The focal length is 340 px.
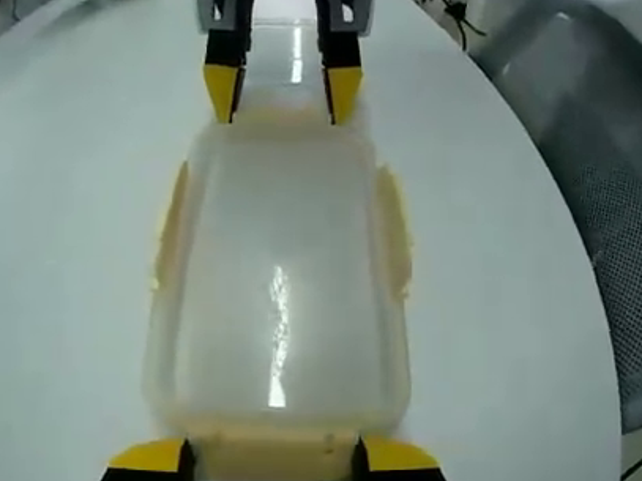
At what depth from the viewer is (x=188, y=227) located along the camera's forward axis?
161mm

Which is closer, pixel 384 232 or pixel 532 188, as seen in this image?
pixel 384 232

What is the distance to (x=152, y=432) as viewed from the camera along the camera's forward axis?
108 millimetres

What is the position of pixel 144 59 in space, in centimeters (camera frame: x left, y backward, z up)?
(17.9, -28.2, 20.1)

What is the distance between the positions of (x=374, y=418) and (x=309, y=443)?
28 mm

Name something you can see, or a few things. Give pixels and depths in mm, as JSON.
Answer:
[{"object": "yellow latch", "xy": [270, 454], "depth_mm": 104}, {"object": "long-side latches", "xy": [391, 224], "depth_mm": 171}, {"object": "container", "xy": [276, 297], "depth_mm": 141}]

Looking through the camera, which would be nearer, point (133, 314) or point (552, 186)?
point (133, 314)

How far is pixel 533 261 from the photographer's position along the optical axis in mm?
177

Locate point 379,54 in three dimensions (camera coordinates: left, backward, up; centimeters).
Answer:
(-6.3, -30.4, 19.3)

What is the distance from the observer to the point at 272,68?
263 millimetres

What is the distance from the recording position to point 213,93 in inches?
7.16

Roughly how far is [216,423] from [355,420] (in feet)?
0.179

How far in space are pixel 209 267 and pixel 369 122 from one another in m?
0.153

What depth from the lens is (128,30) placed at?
1.137 ft

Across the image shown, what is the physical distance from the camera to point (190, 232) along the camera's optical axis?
0.521 ft

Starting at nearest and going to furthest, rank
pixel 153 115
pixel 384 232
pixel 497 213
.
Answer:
pixel 384 232
pixel 497 213
pixel 153 115

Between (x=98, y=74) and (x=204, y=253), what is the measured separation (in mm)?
285

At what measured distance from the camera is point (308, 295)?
143 mm
